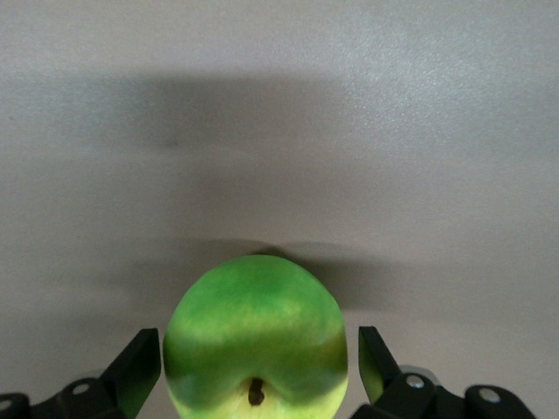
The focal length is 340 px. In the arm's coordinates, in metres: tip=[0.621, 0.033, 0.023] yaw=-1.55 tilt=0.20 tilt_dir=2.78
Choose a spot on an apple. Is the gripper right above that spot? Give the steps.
Apple: at (255, 348)
Going straight down, the gripper lands at: (259, 333)
Offset right in the picture ~ 0.004 m
Offset up in the picture ~ 0.023 m (measured parallel to the ground, though from here the point appears below the landing spot)
Picture right, in the arm's axes = (cos(yaw), sin(yaw)) = (cos(-1.55), sin(-1.55)) = (0.021, -1.000)
Picture up, in the arm's axes = (-sin(yaw), cos(yaw)) = (1.000, 0.021)
Move = offset right * picture right + offset up * picture up = 0.004 * (0.021, -1.000) + 0.023 * (1.000, 0.021) = (0.023, -0.004) m
Goal = tip + move = (0.621, 0.033) + (0.023, -0.004) = (0.644, 0.029) m
Length of the move = sqrt(0.023**2 + (-0.004)**2) = 0.023 m
Lined up (within 0.02 m)? 0.023 >= 0.02, so no
